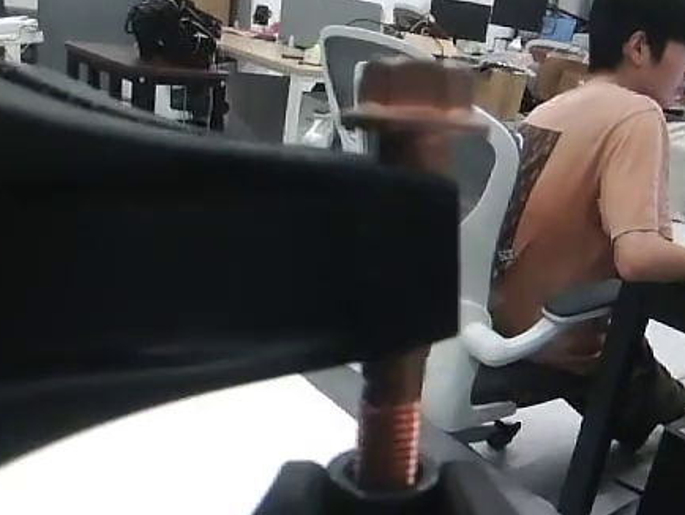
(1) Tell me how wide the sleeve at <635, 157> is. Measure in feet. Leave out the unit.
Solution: 0.4
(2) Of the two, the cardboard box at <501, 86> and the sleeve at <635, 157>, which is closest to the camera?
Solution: sleeve
